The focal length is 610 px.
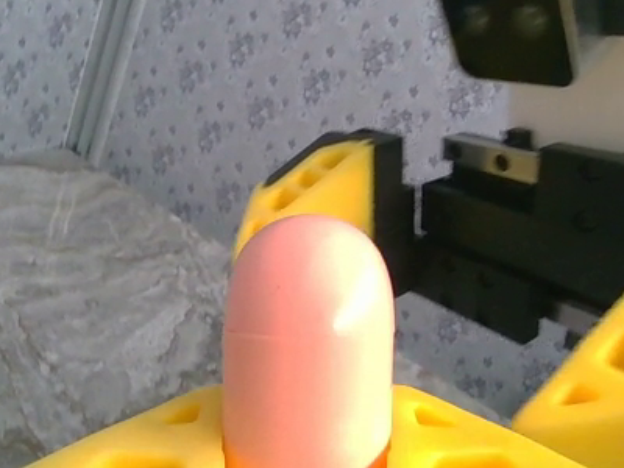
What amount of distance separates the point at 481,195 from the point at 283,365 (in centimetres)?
15.9

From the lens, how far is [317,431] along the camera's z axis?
0.223 ft

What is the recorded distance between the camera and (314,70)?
76.6cm

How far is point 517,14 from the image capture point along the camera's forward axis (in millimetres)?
160

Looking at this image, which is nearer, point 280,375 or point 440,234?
point 280,375

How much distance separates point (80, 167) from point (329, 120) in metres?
0.349

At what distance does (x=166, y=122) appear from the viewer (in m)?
0.867

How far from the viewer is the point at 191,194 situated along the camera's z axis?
34.70 inches

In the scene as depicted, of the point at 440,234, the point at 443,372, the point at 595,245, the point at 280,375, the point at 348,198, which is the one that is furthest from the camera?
the point at 443,372

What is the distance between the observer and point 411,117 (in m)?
0.738

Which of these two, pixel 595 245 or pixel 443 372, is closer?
pixel 595 245

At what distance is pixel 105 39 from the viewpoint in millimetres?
839

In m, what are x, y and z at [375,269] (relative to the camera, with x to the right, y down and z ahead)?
(0.008, 0.004, 0.074)

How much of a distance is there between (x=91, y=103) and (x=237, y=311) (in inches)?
35.00

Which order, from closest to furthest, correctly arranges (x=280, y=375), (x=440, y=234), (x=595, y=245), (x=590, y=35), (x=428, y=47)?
(x=280, y=375)
(x=590, y=35)
(x=595, y=245)
(x=440, y=234)
(x=428, y=47)

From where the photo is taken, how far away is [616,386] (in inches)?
4.39

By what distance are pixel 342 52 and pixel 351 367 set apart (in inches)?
28.33

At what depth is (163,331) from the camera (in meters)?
0.601

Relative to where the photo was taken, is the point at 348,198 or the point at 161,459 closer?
the point at 161,459

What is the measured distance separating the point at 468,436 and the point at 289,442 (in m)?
0.023

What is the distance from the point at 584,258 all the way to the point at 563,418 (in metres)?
0.084

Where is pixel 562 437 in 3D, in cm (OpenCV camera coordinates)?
(4.4, 3.5, 11.0)

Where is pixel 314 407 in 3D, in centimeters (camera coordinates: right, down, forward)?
(0.0, 1.9, 6.8)
